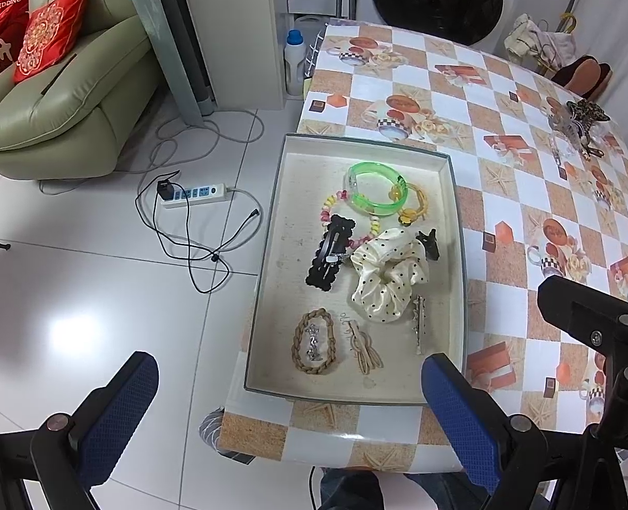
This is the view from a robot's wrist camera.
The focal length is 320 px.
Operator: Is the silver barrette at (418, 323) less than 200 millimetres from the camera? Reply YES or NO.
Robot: NO
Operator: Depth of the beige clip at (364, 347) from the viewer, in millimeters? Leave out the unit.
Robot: 307
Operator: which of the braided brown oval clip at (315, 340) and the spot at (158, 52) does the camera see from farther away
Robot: spot at (158, 52)
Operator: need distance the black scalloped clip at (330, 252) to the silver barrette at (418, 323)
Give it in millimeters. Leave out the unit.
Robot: 120
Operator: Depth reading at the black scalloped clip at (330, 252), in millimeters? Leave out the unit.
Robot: 337
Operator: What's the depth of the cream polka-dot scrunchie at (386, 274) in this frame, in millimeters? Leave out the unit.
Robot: 315
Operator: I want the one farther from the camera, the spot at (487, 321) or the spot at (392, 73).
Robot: spot at (392, 73)
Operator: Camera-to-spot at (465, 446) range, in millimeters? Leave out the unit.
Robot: 73
